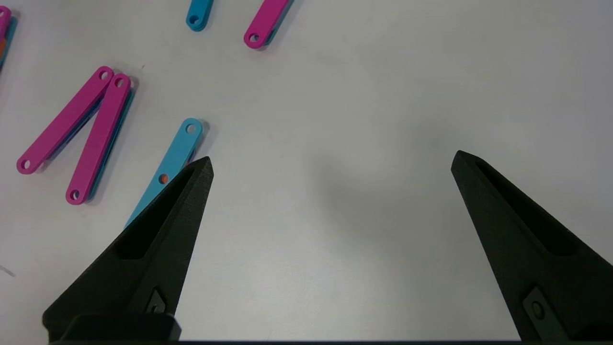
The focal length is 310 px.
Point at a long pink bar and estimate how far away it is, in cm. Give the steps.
Pixel: (113, 101)
Edge pixels: (73, 204), (124, 75)
Span in the image = sqrt((124 - 73)**2 + (204 - 75)**2) = 139 px
True span ~ 12.8 cm
Depth = focal length * true span / span in the image = 310 * 12.8 / 139 = 28.5 cm
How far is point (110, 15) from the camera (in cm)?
32.2
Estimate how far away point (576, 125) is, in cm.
24.5
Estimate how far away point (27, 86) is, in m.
0.321
